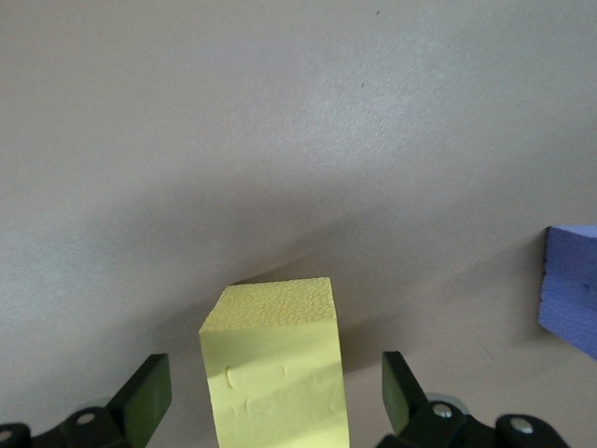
tool tip to the purple block, distance please Answer: about 15.3 centimetres
